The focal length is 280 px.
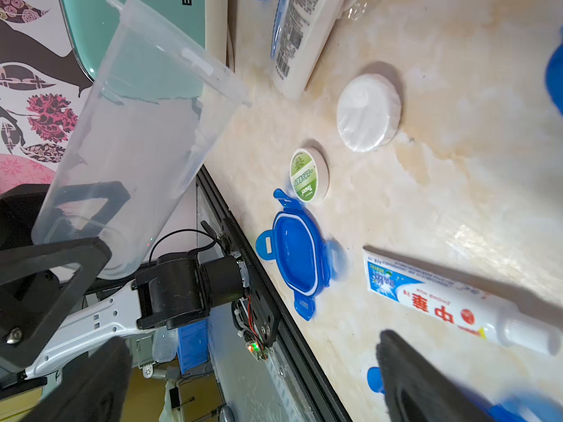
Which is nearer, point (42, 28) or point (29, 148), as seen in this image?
point (42, 28)

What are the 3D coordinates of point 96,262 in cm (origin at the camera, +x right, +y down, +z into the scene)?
(-10.6, 2.8, 14.9)

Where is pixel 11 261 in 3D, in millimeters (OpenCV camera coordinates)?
(-137, 24, 128)

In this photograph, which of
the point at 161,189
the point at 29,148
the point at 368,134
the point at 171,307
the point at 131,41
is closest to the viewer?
the point at 131,41

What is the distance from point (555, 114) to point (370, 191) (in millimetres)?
98

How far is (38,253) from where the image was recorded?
134mm

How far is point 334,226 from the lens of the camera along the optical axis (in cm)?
24.1

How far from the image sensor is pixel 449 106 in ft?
0.478

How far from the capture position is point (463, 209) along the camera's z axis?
5.92 inches

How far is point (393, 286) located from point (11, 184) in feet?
2.173

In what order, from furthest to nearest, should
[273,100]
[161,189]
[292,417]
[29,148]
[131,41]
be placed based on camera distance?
[29,148] → [292,417] → [273,100] → [161,189] → [131,41]

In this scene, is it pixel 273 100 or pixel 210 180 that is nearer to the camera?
pixel 273 100

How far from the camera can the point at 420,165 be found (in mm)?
166

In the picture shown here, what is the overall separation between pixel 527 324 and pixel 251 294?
32.4cm

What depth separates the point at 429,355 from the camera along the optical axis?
184mm

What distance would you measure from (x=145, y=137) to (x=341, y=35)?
6.09 inches

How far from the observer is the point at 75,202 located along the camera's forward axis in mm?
140

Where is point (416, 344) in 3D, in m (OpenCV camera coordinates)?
(0.084, 0.078, 0.191)

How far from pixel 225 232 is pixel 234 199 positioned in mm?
67

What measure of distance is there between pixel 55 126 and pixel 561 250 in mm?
652

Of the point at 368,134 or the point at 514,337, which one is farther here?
the point at 368,134

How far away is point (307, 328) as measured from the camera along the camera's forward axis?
0.309 metres

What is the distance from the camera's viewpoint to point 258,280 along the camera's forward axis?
1.267 feet
